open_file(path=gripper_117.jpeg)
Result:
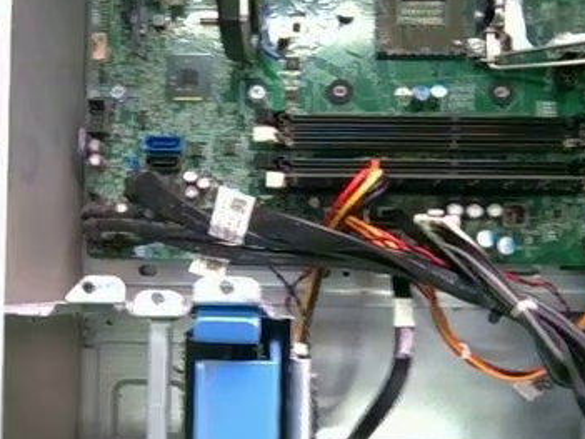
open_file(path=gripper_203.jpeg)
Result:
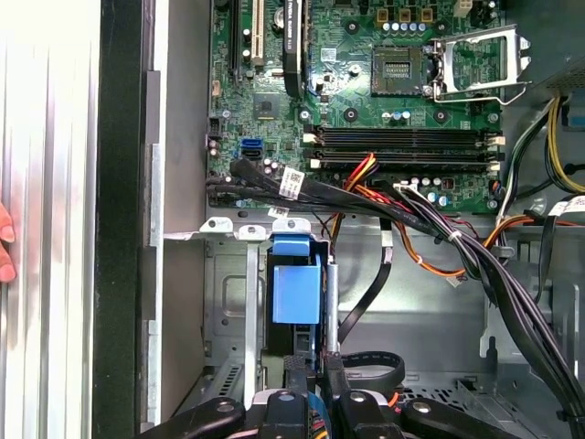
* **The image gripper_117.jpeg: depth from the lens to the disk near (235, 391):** 16.7 centimeters
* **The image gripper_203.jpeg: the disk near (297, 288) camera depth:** 16.5 centimeters
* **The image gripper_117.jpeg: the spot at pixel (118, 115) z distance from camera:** 31.4 centimeters
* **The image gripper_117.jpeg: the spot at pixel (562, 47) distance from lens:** 31.7 centimeters
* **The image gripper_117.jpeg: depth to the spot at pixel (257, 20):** 28.9 centimeters
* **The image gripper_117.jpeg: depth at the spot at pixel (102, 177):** 30.9 centimeters
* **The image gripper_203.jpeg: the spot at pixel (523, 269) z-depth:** 24.9 centimeters
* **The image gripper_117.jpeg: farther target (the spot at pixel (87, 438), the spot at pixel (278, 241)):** the spot at pixel (87, 438)
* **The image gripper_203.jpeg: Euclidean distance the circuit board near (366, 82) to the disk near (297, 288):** 21.2 centimeters
